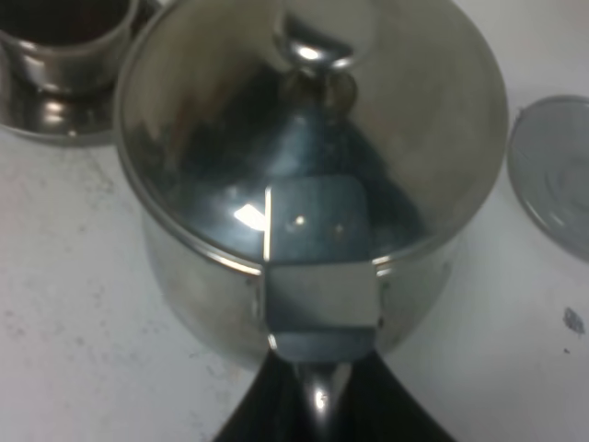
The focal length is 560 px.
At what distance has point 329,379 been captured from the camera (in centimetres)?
8.9

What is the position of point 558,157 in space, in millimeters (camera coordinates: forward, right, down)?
(275, 127, -31)

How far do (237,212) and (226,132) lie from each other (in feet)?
0.06

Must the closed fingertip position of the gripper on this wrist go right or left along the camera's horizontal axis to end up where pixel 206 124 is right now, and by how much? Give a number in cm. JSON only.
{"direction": "left", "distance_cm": 2.3}

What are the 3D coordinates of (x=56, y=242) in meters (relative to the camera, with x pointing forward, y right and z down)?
(0.208, -0.088, 0.007)

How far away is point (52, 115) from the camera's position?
0.722ft

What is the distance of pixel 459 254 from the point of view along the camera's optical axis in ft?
0.79

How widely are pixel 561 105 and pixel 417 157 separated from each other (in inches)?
7.75

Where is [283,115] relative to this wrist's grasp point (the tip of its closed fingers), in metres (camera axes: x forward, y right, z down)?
(0.006, -0.005, -0.054)

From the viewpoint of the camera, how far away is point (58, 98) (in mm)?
221

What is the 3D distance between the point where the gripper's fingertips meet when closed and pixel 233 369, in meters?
0.09

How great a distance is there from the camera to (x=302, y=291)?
0.09m

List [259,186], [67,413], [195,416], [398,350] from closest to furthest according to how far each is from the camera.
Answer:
1. [67,413]
2. [259,186]
3. [195,416]
4. [398,350]

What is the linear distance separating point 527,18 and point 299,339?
301 millimetres

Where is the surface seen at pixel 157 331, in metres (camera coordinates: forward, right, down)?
(0.201, -0.049, 0.039)

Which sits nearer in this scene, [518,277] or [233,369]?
[233,369]

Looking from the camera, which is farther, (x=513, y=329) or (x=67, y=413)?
(x=513, y=329)

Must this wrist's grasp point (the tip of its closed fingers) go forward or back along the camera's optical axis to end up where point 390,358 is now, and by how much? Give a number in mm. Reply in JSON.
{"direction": "forward", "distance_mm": 95}

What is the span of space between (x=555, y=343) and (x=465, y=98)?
137 mm

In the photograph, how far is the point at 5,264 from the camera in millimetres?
201

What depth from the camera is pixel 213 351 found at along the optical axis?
7.71 inches

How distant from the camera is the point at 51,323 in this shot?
195 millimetres

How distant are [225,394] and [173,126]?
10.4 cm

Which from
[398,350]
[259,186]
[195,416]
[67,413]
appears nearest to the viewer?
[67,413]

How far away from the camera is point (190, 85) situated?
0.438 ft

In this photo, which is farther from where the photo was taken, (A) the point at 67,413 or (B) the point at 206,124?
(B) the point at 206,124
